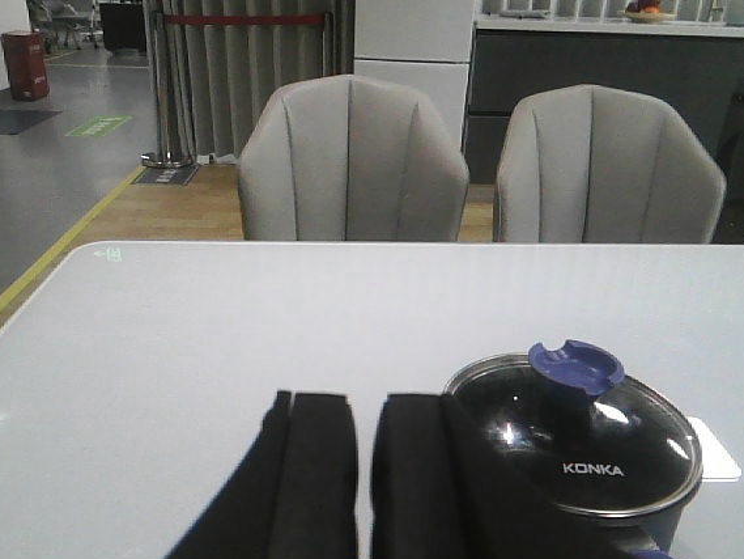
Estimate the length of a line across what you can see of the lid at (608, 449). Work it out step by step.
Physical size ≈ 15.8 cm
Edge pixels: (502, 355), (672, 505)
Apparent size = √((672 − 502)² + (505 − 355)²) = 227 px
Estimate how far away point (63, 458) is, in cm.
51.9
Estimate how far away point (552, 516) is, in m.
0.086
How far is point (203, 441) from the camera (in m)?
0.545
